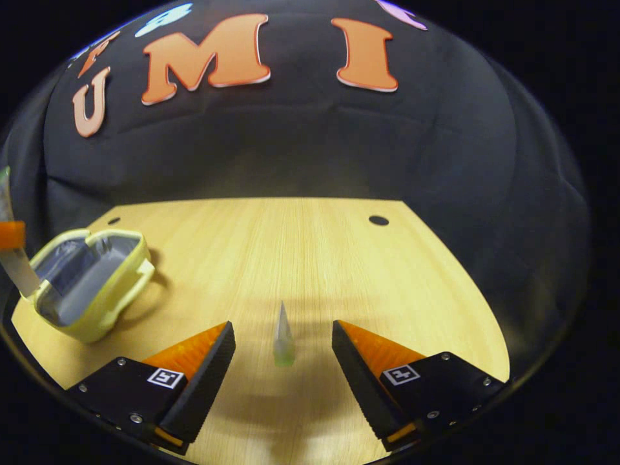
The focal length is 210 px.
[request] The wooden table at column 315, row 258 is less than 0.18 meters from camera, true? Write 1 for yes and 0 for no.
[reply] 0
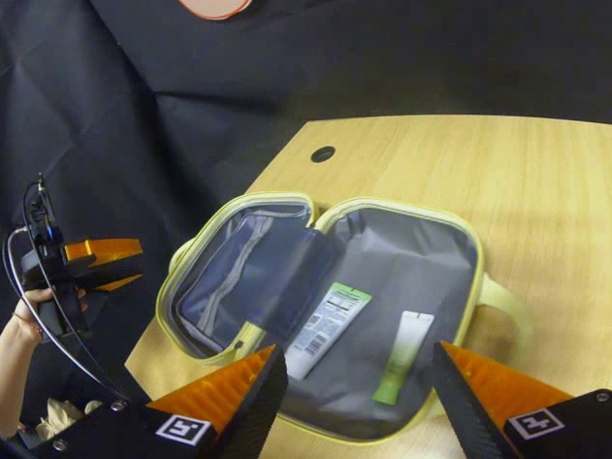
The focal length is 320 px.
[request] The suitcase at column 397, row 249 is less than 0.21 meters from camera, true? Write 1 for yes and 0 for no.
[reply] 0
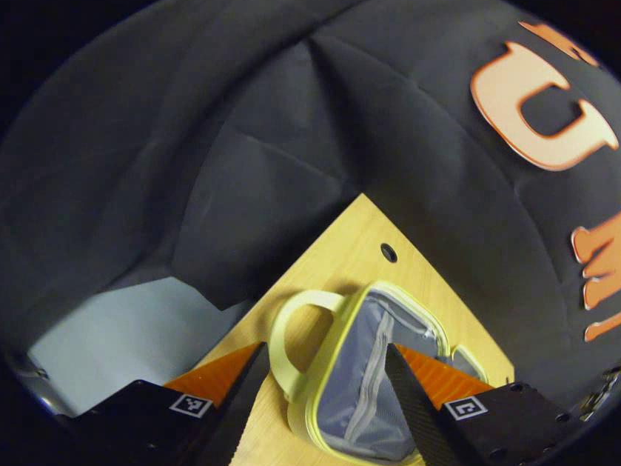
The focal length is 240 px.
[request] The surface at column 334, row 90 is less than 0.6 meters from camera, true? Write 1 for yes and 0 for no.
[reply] 1
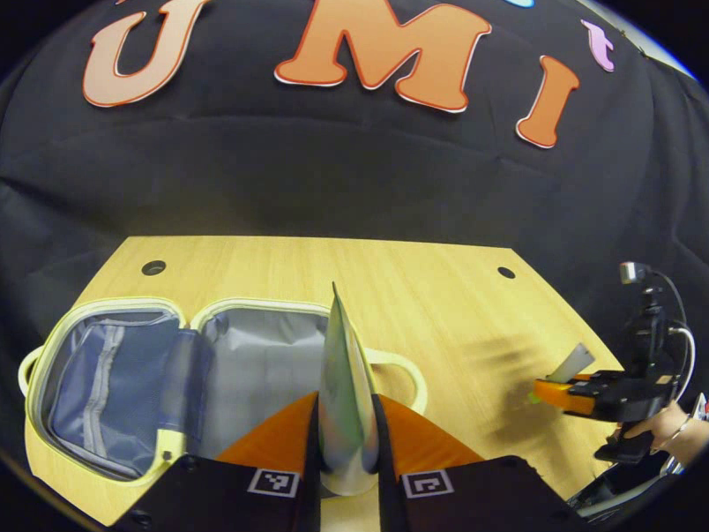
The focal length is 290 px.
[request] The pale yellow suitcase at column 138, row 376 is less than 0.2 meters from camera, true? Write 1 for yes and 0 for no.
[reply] 0
